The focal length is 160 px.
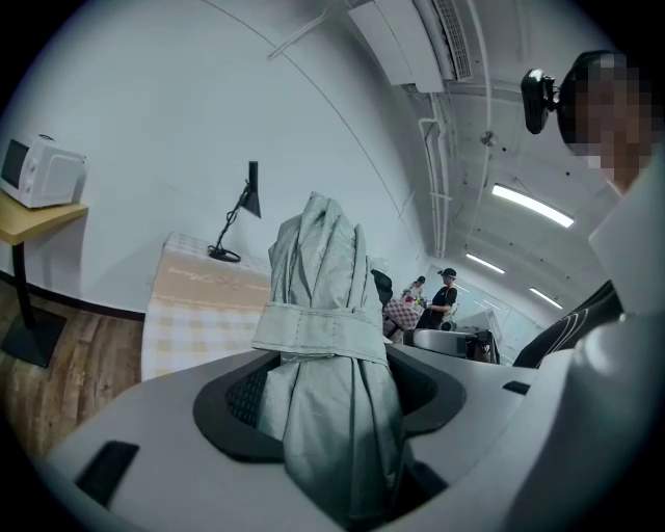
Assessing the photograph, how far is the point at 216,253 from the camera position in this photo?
0.693 m

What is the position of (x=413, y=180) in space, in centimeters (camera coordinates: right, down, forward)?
(141.6, -153.4, 237.4)

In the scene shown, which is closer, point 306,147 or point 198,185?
point 198,185

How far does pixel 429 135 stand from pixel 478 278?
4725 millimetres

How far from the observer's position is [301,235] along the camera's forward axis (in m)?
0.111

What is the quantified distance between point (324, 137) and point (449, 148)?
6.226 feet

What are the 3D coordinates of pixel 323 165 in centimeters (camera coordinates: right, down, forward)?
(-7.6, -88.6, 122.5)

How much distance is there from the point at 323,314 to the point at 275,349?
0.036m

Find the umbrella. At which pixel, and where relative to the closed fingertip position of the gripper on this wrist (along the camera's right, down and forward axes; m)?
[323,344], offset (-0.013, -0.010, -0.027)

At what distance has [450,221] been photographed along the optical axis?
352.8 cm

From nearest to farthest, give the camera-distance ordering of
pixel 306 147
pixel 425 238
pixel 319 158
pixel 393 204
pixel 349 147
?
1. pixel 306 147
2. pixel 319 158
3. pixel 349 147
4. pixel 393 204
5. pixel 425 238

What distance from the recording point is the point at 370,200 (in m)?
1.844

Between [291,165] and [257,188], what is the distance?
0.500m

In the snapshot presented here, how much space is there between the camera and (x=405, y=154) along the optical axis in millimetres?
1929

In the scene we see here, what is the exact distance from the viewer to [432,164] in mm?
1724

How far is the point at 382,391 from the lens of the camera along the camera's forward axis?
71mm

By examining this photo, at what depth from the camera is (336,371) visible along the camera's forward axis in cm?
7.7

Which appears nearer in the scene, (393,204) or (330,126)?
(330,126)
